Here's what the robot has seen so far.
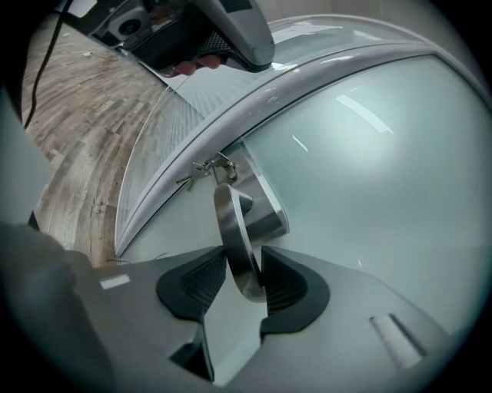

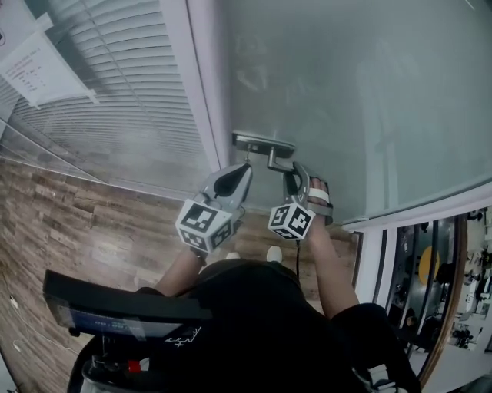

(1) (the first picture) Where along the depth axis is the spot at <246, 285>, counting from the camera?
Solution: 86 mm.
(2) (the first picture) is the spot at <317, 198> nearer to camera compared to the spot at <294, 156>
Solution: Yes.
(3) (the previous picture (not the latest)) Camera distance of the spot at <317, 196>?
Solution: 108 mm.
